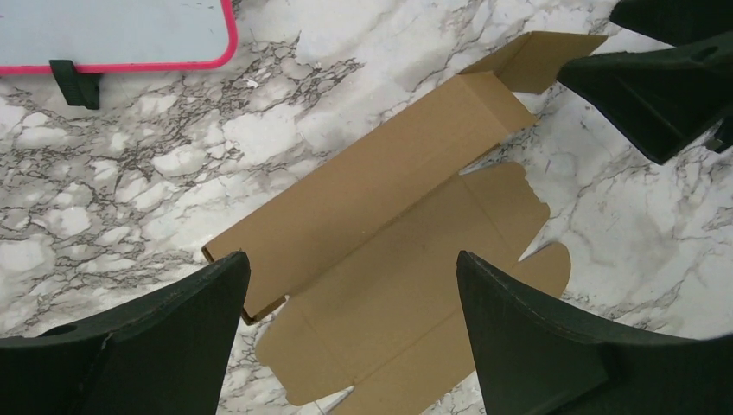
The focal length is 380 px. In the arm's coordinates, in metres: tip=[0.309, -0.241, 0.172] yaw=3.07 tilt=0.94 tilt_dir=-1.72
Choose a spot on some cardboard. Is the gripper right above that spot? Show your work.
Cardboard: pixel (352, 242)
Spot straight below the gripper: (345, 253)
Gap right in the picture: about 0.004 m
Gap up in the picture: about 0.005 m
Picture right, in the arm's axes = (cos(yaw), sin(yaw)) = (cos(3.07), sin(3.07)) = (-0.997, 0.072)
Picture up, in the arm's axes = (-sin(yaw), cos(yaw)) = (-0.072, -0.997)
Move = gap right * picture right + gap up * picture up = 0.004 * (-0.997, 0.072) + 0.005 * (-0.072, -0.997) = (-0.004, -0.005) m
Goal = tip + move = (0.309, -0.241) + (-0.004, -0.005) = (0.305, -0.246) m
Distance to move = sqrt((-0.004)^2 + (-0.005)^2) = 0.006 m
Lined up (within 0.02 m)? 0.006 < 0.02, so yes
